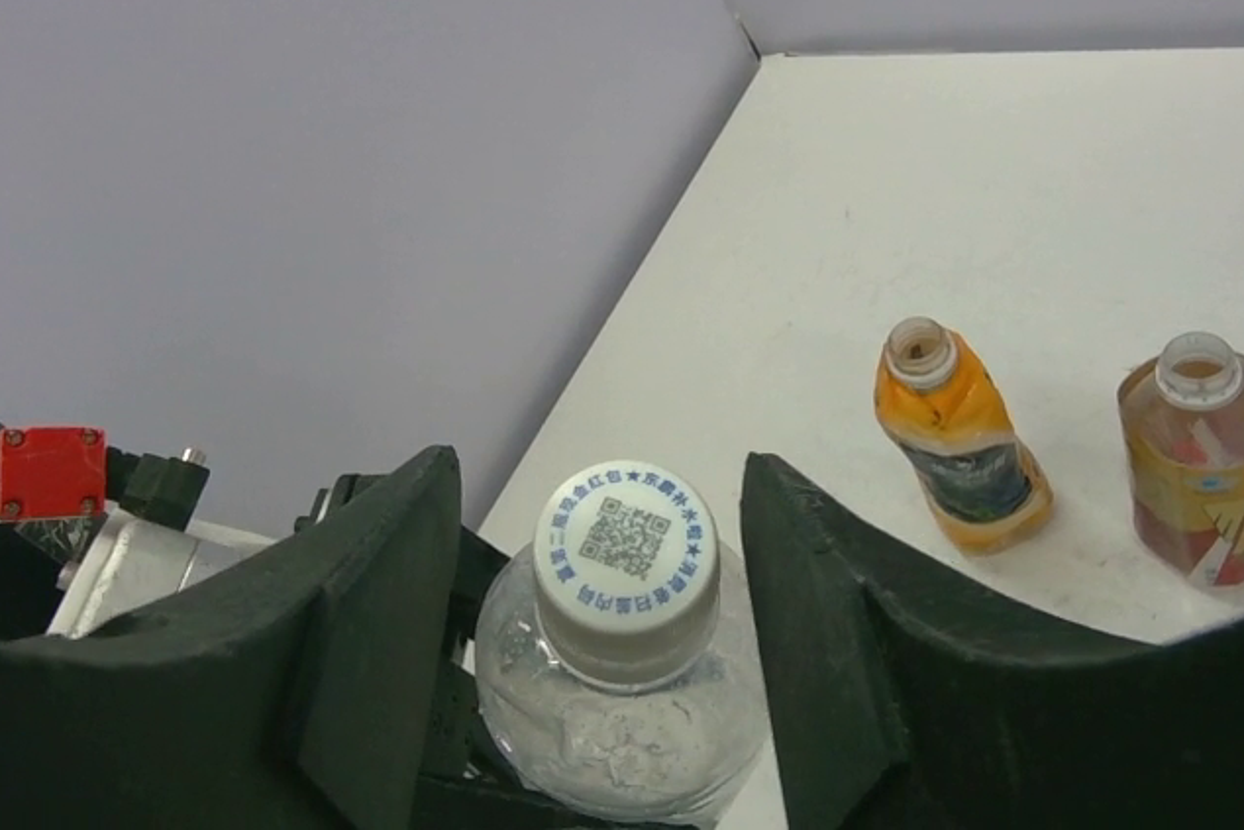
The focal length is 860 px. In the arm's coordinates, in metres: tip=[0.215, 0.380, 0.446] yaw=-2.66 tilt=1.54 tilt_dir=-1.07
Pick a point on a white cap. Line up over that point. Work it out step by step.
White cap: at (624, 530)
Spot straight below the gripper: (1051, 823)
Gap right in the image ≈ 0.009 m, ignoring height (the point only appears left of the landing spot because of the viewpoint)
Gap up in the image ≈ -0.018 m, ignoring height (the point only appears above the landing spot because of the viewpoint)
Image right, in the arm's axes = (cos(yaw), sin(yaw)) = (cos(-2.66), sin(-2.66)) = (-0.886, -0.463)
Image up, in the arm's axes = (-sin(yaw), cos(yaw)) = (0.463, -0.886)
Move = gap right × image right + gap up × image up = 0.009 × (-0.886, -0.463) + (-0.018) × (0.463, -0.886) = (-0.016, 0.012) m
Goal = tip + move = (0.215, 0.380) + (-0.016, 0.012) = (0.199, 0.392) m
Length of the move = √((-0.016)² + 0.012²) = 0.02000 m
Already lined up (within 0.02 m)? 0.02000 ≥ 0.02, so no
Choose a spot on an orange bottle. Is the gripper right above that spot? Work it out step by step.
Orange bottle: at (942, 416)
Spot straight below the gripper: (1051, 823)
Gap right in the image ≈ 0.025 m, ignoring height (the point only appears left of the landing spot because of the viewpoint)
Gap up in the image ≈ 0.145 m
Image right, in the arm's axes = (cos(yaw), sin(yaw)) = (cos(-2.66), sin(-2.66)) = (-0.886, -0.463)
Image up, in the arm's axes = (-sin(yaw), cos(yaw)) = (0.463, -0.886)
Move = gap right × image right + gap up × image up = 0.025 × (-0.886, -0.463) + 0.145 × (0.463, -0.886) = (0.045, -0.140) m
Goal = tip + move = (0.215, 0.380) + (0.045, -0.140) = (0.260, 0.240) m
Length of the move = √(0.045² + (-0.140)²) = 0.147 m
Lined up (within 0.02 m)? 0.147 ≥ 0.02, so no
